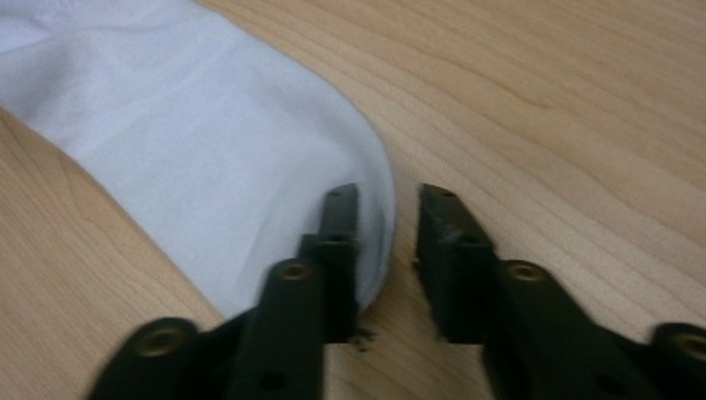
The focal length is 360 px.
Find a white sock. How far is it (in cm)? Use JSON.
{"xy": [213, 135], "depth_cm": 13.4}
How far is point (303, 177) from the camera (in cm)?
12.0
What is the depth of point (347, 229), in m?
0.080
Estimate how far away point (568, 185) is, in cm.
12.9
